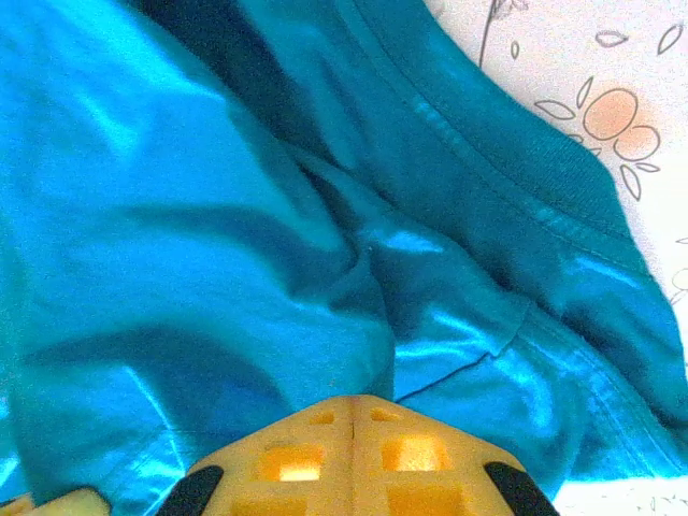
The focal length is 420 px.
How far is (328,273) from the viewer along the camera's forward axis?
13.2 cm

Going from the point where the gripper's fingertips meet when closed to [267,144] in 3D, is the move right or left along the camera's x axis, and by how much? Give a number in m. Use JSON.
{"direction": "left", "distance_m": 0.026}

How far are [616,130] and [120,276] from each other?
0.565ft

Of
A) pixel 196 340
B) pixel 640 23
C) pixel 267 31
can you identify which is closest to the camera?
pixel 640 23

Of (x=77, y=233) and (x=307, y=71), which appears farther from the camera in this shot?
(x=77, y=233)

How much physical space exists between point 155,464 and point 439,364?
118mm

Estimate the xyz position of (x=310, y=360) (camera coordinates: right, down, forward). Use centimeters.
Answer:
(-1.2, 3.4, 13.9)

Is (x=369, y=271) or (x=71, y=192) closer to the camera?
(x=369, y=271)

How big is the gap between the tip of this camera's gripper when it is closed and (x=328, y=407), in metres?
0.012

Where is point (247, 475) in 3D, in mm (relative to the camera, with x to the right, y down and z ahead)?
(-15, 32, 61)

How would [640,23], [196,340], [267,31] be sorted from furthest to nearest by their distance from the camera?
1. [196,340]
2. [267,31]
3. [640,23]

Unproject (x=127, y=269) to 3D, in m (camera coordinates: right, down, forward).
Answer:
(-0.085, 0.004, 0.161)

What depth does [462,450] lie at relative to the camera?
6.6 cm

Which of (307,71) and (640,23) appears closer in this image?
(640,23)

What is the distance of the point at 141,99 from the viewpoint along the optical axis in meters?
0.132

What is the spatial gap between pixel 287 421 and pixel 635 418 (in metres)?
0.089

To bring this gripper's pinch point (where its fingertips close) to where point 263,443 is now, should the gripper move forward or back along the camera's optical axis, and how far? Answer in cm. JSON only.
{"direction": "back", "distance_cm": 2.3}

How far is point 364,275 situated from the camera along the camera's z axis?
0.423ft

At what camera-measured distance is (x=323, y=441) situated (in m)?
0.071

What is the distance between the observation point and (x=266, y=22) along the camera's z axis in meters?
0.123

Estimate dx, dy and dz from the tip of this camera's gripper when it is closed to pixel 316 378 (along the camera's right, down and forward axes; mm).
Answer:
(-11, 4, 45)

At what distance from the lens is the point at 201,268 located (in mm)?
147

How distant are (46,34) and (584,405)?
0.198m

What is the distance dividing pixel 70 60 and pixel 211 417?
0.132 metres

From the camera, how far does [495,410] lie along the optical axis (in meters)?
0.124

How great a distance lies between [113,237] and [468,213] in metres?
0.130

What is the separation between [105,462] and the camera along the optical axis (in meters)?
0.164
